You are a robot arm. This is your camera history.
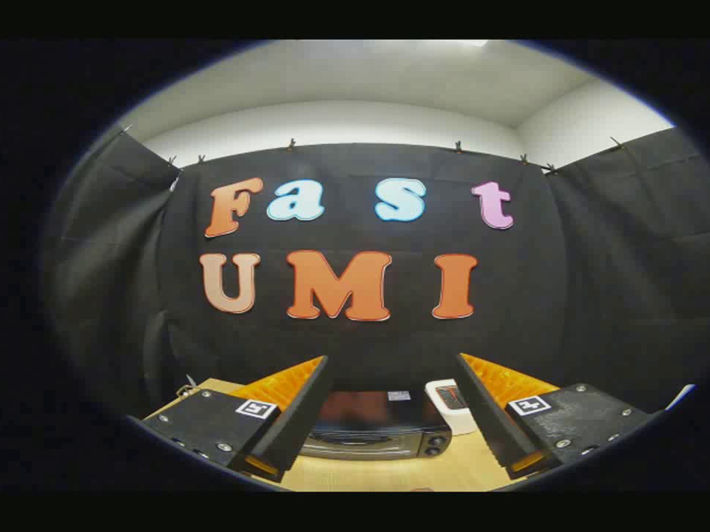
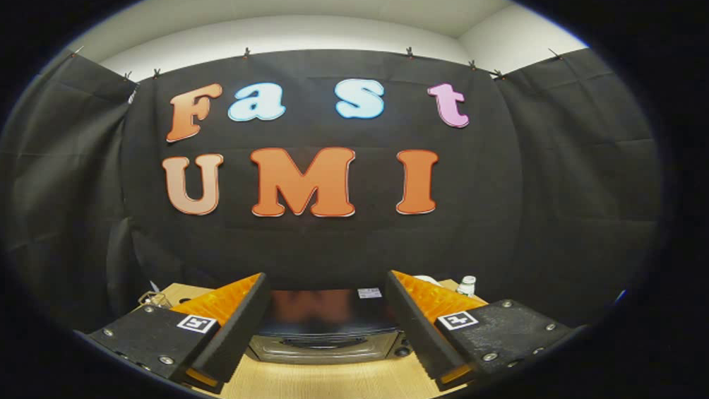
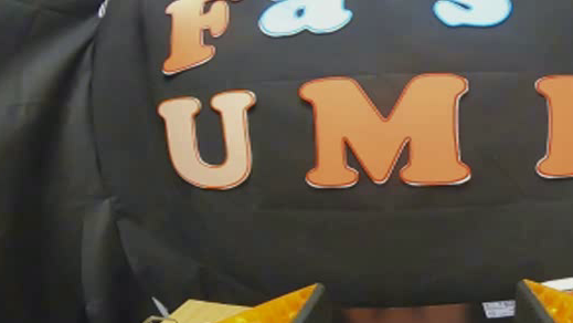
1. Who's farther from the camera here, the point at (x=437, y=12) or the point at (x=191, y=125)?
the point at (x=191, y=125)
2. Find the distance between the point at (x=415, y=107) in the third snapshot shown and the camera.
The depth is 71.1 cm.
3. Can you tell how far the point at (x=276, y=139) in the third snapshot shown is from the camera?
Around 83.1 cm.
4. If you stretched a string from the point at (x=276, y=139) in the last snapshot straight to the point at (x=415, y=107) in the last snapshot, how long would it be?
roughly 32.1 cm
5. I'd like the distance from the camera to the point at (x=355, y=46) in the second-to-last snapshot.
Looks like 113.3 cm.
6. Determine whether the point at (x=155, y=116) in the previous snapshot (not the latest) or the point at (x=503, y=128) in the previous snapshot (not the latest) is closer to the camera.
The point at (x=155, y=116) in the previous snapshot (not the latest) is closer.
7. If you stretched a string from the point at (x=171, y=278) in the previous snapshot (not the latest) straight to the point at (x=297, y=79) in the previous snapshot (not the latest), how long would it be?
That's roughly 110.6 cm.
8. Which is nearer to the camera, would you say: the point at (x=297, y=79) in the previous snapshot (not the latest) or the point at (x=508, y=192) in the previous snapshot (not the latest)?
The point at (x=297, y=79) in the previous snapshot (not the latest) is closer.
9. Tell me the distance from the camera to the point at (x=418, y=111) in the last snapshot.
About 70.9 cm.
